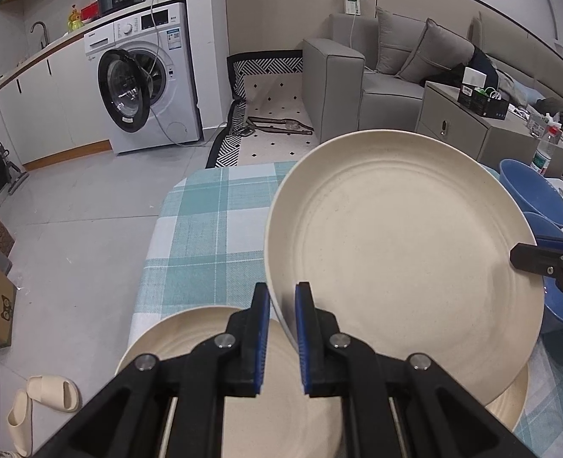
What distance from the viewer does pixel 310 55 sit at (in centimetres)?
125.1

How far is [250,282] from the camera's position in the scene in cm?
28.0

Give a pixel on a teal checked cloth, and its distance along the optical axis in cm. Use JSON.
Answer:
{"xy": [217, 232], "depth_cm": 33.2}

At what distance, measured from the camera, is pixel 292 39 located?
4.785 ft

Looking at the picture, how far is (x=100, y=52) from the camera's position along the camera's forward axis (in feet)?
2.931

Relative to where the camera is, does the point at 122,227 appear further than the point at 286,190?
Yes

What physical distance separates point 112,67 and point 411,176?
147.2 cm

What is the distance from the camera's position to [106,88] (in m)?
1.030

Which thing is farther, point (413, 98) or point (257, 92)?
point (257, 92)

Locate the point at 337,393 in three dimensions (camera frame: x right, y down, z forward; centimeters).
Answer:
(1.6, 4.9, 6.5)

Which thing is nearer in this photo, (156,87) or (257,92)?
(156,87)

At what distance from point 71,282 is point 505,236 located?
119.9cm

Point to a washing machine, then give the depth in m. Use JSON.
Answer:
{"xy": [144, 80], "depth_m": 0.922}

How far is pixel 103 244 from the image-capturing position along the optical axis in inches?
35.56

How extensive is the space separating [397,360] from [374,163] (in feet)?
0.503

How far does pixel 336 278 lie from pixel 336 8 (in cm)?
193.1

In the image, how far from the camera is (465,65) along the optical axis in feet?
3.457

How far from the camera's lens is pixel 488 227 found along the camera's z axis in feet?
0.517

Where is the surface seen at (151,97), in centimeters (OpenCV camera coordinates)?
(-71.5, -71.4, 117.0)
